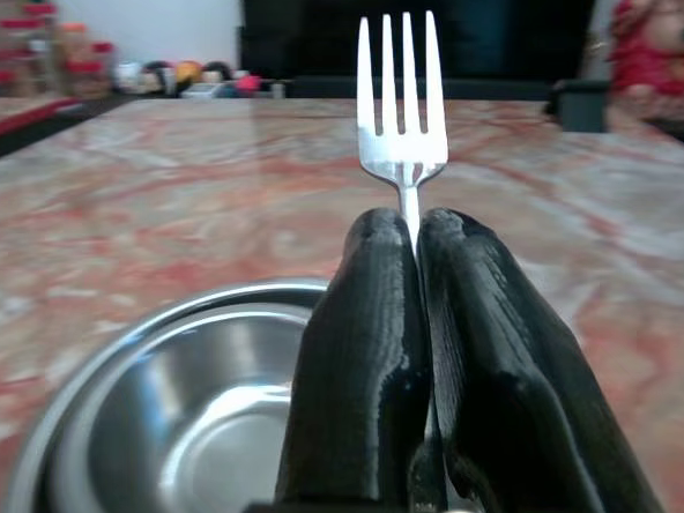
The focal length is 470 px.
If I'm looking through this camera, how far away is the fork at x=403, y=151?
A. 0.121 m B. 0.031 m C. 0.062 m D. 0.238 m
A
What distance is the point at x=445, y=255 from the camera at?
A. 0.044 m B. 0.025 m C. 0.077 m D. 0.135 m
C
The point at x=254, y=478 vs the point at x=51, y=170: is the first one farther from the camera?
A. No B. Yes
A
Estimate depth: the point at x=139, y=194.
A. 0.478 m B. 0.274 m
A
What is the depth value of the point at x=626, y=389?
A. 0.748 m B. 1.312 m C. 0.426 m D. 0.243 m
D
Which is nearer in depth, the point at x=663, y=228 or the point at x=371, y=129?
A. the point at x=663, y=228 B. the point at x=371, y=129
B
Next, the distance between the fork at x=403, y=151 and the point at x=626, y=389.
A. 0.335 m B. 0.203 m
B
